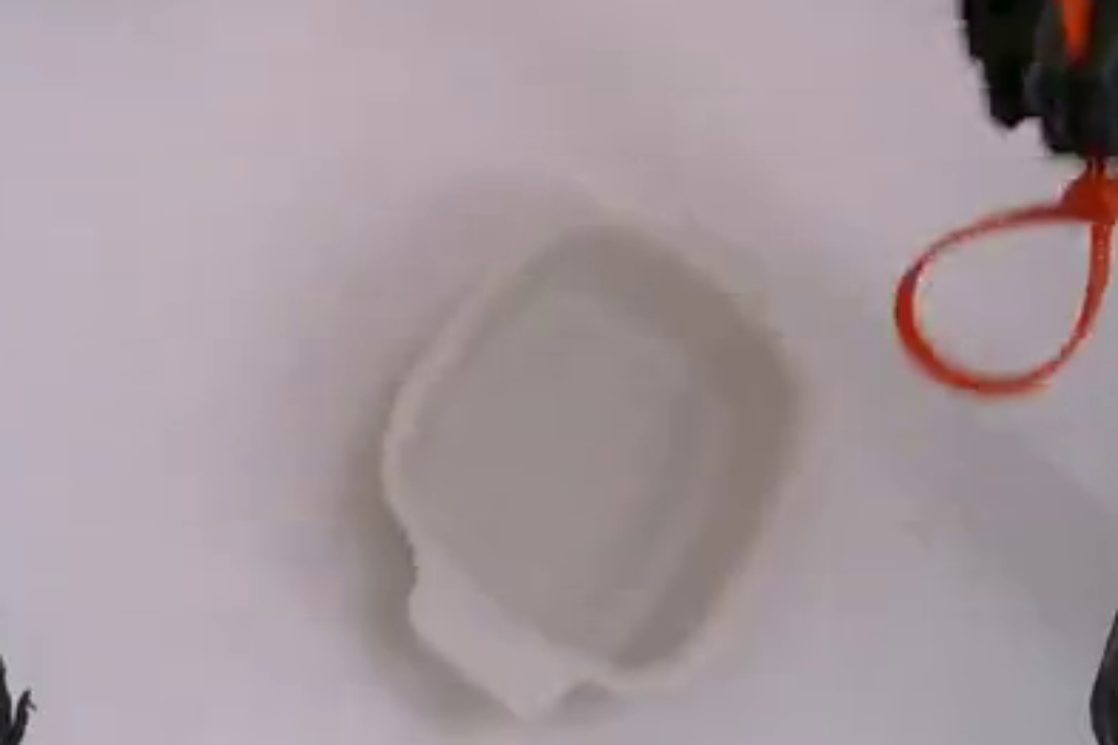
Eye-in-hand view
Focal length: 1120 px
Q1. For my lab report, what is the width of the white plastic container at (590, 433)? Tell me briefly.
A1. Around 14.5 centimeters, I'd say.

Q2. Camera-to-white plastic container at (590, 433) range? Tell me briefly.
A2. Roughly 46.0 centimeters from the viewpoint.

